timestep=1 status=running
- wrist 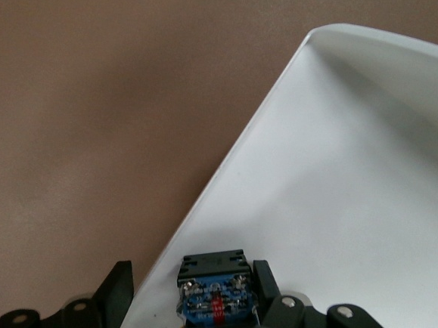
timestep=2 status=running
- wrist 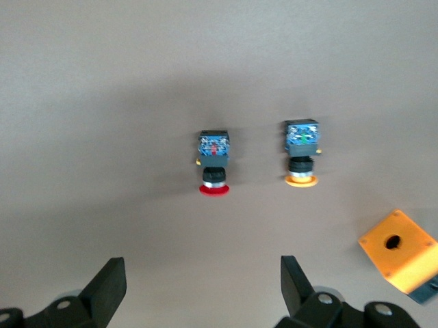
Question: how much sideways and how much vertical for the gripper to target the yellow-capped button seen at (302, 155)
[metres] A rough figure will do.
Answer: right: 0.11 meters and up: 0.05 meters

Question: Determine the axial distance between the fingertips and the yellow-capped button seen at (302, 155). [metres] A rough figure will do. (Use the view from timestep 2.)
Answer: 0.15 meters

